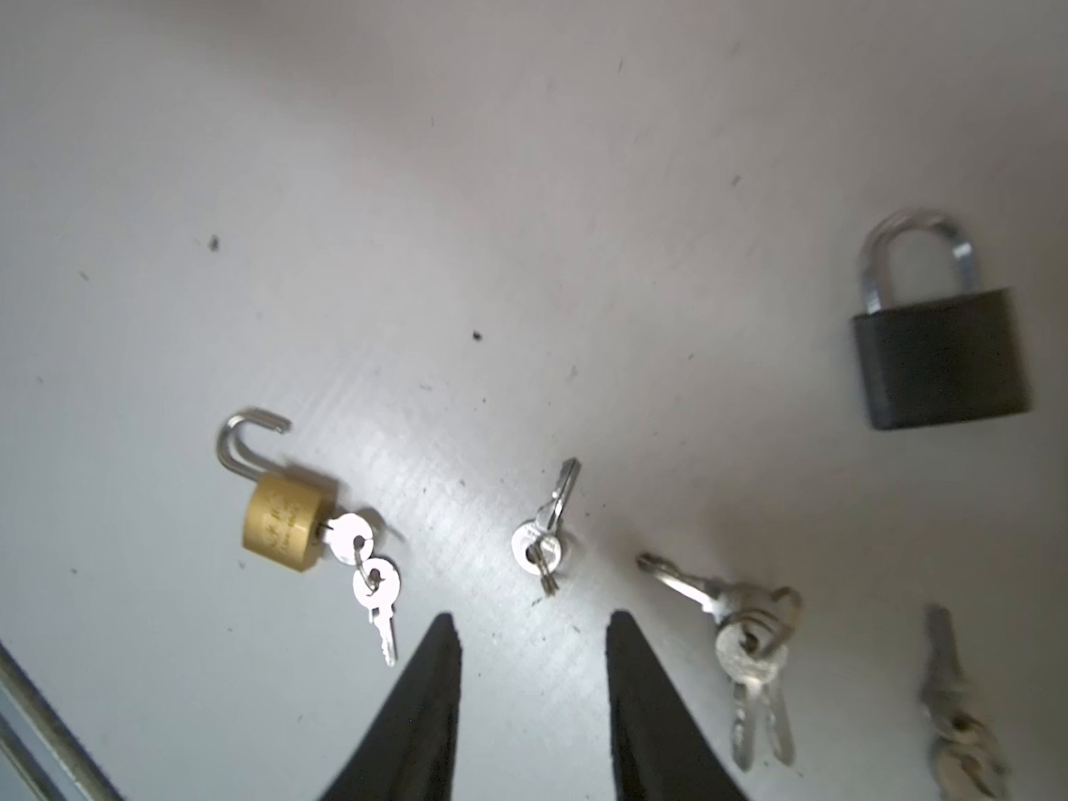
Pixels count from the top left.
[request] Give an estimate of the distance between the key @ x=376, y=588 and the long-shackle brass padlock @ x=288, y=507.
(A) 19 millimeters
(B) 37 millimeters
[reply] (B)
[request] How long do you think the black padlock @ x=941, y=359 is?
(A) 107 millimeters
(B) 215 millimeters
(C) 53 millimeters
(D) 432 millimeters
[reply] (C)
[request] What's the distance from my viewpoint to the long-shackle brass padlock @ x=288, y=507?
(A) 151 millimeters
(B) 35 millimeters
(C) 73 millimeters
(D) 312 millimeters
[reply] (A)
